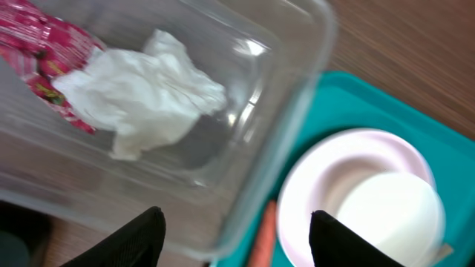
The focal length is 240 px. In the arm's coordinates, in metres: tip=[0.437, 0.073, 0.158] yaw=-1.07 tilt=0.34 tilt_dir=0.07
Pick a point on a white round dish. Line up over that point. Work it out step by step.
White round dish: pixel (360, 153)
Going straight down, the gripper lands at: (214, 144)
Error right in the picture ≈ 0.161 m
Error up in the picture ≈ -0.012 m
Picture right, in the arm's axes = (cos(yaw), sin(yaw)) = (cos(-1.07), sin(-1.07)) = (0.480, -0.877)
Picture up, in the arm's axes = (-sin(yaw), cos(yaw)) = (0.877, 0.480)
Move = error right × picture right + error up × picture up = 0.161 × (0.480, -0.877) + (-0.012) × (0.877, 0.480) = (0.067, -0.147) m
Goal = tip + move = (0.437, 0.073) + (0.067, -0.147) = (0.504, -0.074) m
Distance to move = √(0.067² + (-0.147)²) = 0.162 m
Lined up before the move (within 0.02 m)? 0.162 ≥ 0.02, so no
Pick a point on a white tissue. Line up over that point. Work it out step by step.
White tissue: pixel (141, 95)
Going straight down, the gripper lands at: (214, 144)
Error right in the picture ≈ -0.062 m
Error up in the picture ≈ 0.050 m
Picture right, in the arm's axes = (cos(yaw), sin(yaw)) = (cos(-1.07), sin(-1.07)) = (0.480, -0.877)
Picture up, in the arm's axes = (-sin(yaw), cos(yaw)) = (0.877, 0.480)
Move = error right × picture right + error up × picture up = -0.062 × (0.480, -0.877) + 0.050 × (0.877, 0.480) = (0.014, 0.078) m
Goal = tip + move = (0.437, 0.073) + (0.014, 0.078) = (0.451, 0.151) m
Distance to move = √(0.014² + 0.078²) = 0.079 m
Lined up before the move (within 0.02 m)? 0.079 ≥ 0.02, so no
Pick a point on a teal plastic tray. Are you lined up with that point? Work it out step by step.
Teal plastic tray: pixel (350, 106)
Going straight down, the gripper lands at: (214, 144)
Error right in the picture ≈ 0.150 m
Error up in the picture ≈ 0.040 m
Picture right, in the arm's axes = (cos(yaw), sin(yaw)) = (cos(-1.07), sin(-1.07)) = (0.480, -0.877)
Picture up, in the arm's axes = (-sin(yaw), cos(yaw)) = (0.877, 0.480)
Move = error right × picture right + error up × picture up = 0.150 × (0.480, -0.877) + 0.040 × (0.877, 0.480) = (0.107, -0.112) m
Goal = tip + move = (0.437, 0.073) + (0.107, -0.112) = (0.544, -0.039) m
Distance to move = √(0.107² + (-0.112)²) = 0.155 m
Lined up (within 0.02 m)? 0.155 ≥ 0.02, so no
